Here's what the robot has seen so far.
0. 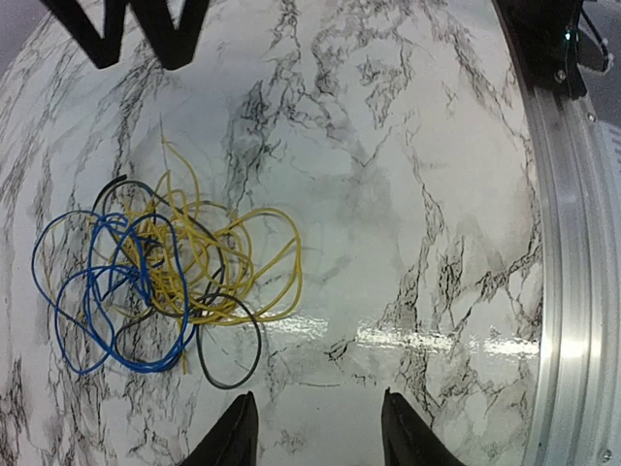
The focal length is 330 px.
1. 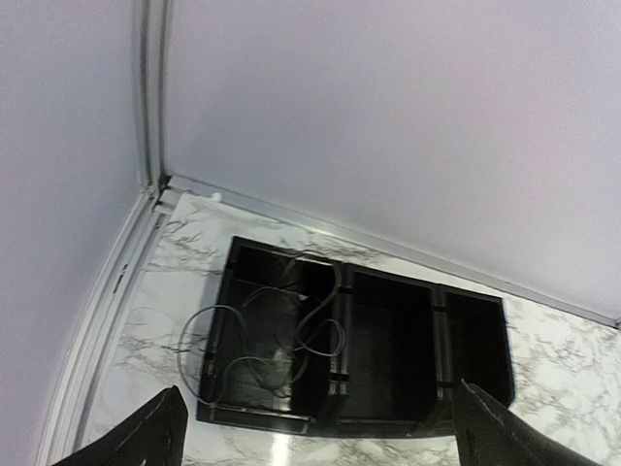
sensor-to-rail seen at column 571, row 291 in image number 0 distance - 17.2 centimetres
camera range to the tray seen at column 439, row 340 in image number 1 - 33.3 centimetres
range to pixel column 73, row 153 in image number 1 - 23.8 centimetres
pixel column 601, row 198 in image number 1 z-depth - 35.6 centimetres
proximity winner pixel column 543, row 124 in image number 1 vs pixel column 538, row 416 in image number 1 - pixel column 543, row 124 in image number 1
